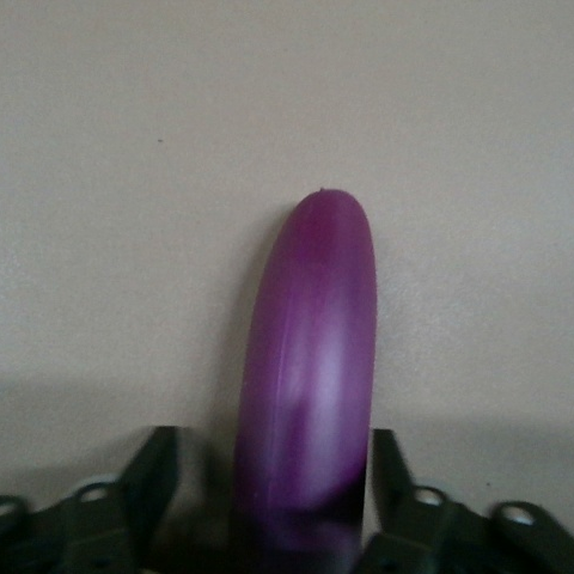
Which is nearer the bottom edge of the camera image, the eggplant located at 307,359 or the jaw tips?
The jaw tips.
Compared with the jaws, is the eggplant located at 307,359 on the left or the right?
Right.
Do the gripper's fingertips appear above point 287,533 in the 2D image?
Yes.
